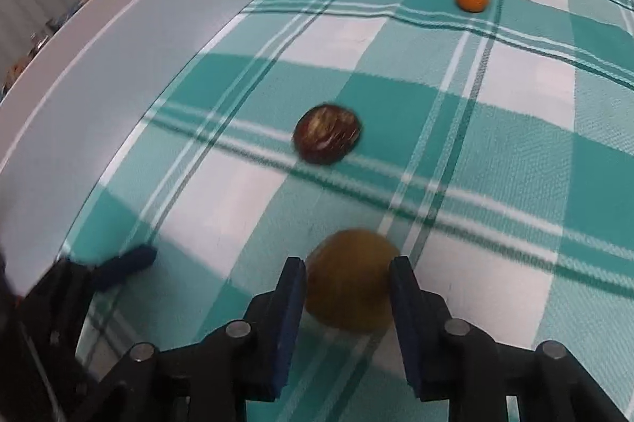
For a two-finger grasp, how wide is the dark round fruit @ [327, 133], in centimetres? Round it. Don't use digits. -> four centimetres
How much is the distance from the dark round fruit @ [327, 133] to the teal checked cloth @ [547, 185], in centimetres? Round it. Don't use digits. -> fourteen centimetres
